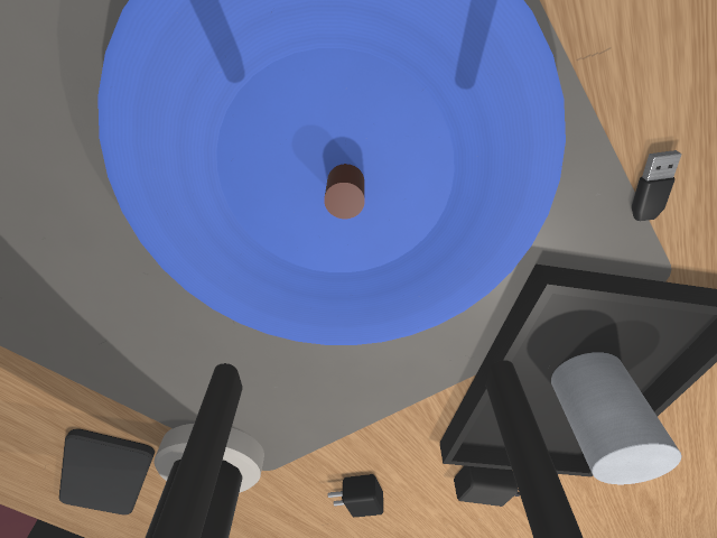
What's the camera depth reading for the plug at (654, 185), in centimetres? A rough figure will do.
Answer: around 19 cm
What is the depth value of the tray at (579, 330), in centimetres? A rough figure will do.
Answer: around 25 cm
which is nearer, pixel (441, 156) or the phone at (103, 471)
Answer: pixel (441, 156)
Which has more distance from the camera: the plate at (309, 102) or the charger at (361, 495)?
Answer: the charger
